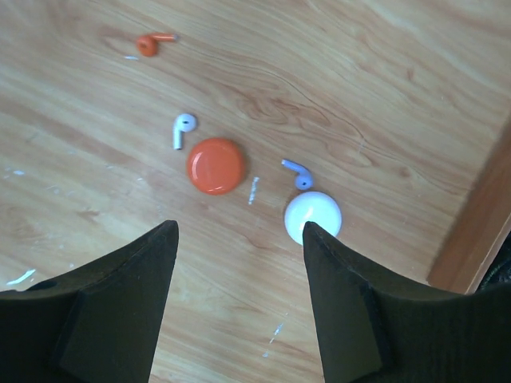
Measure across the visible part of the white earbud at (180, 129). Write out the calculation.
True size ≈ 2.8 cm
Opposite edges: (173, 141), (191, 115)
Size in the image = sqrt((191 - 173)^2 + (141 - 115)^2) = 32 px
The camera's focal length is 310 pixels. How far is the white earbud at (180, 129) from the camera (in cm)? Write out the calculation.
Distance = focal length * true size / size in the image = 310 * 2.8 / 32 = 27.1 cm
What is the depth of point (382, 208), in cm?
28.2
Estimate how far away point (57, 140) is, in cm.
28.1
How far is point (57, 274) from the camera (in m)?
0.307
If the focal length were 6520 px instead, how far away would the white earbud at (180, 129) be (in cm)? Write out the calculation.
Distance = focal length * true size / size in the image = 6520 * 2.8 / 32 = 570.5 cm
